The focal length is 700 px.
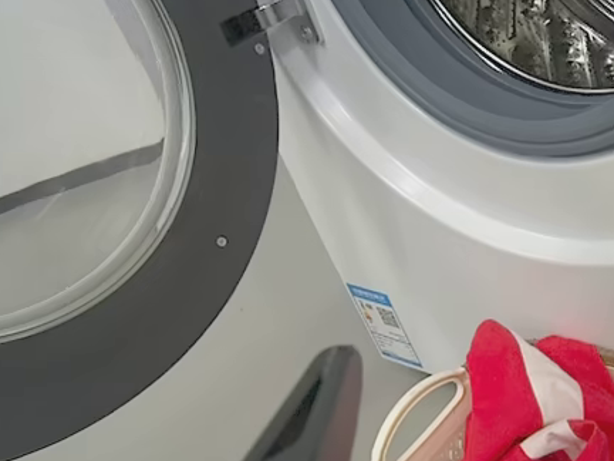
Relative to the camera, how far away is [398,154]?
0.61 meters

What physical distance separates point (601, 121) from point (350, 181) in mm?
273

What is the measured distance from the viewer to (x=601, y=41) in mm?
750

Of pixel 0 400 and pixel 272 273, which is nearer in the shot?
pixel 0 400

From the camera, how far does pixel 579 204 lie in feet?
1.60

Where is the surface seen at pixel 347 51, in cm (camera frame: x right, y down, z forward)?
(3.4, -14.4, 59.5)

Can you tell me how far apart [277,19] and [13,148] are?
216mm

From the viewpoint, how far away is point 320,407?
0.09 metres

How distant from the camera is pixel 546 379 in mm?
484

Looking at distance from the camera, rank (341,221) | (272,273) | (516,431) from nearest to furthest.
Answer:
(516,431)
(341,221)
(272,273)

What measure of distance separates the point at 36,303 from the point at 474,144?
13.81 inches

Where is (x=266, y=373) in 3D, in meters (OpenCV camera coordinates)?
(-0.057, 0.198, 0.980)

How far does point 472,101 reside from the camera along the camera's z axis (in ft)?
1.75

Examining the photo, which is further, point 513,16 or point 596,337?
point 513,16

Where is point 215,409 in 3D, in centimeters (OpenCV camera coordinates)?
(-12.2, 24.0, 96.0)

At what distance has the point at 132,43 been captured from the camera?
1.819 feet

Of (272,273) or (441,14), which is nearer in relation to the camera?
(441,14)

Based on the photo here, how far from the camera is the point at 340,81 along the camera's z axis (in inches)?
24.38

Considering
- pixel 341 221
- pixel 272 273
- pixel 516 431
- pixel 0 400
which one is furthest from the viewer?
pixel 272 273

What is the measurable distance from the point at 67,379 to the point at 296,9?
0.35 metres

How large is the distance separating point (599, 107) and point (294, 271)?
80.7 cm

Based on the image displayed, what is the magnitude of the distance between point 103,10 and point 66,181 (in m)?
0.12

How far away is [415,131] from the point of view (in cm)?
58.2
